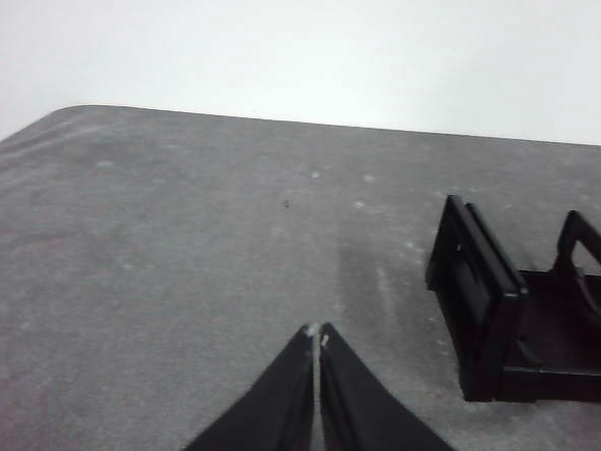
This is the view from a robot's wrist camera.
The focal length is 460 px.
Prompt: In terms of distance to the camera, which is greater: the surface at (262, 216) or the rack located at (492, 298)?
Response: The surface at (262, 216)

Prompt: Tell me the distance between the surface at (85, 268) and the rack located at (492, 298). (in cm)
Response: 28.7 cm

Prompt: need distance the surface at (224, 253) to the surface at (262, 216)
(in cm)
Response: 7.2 cm

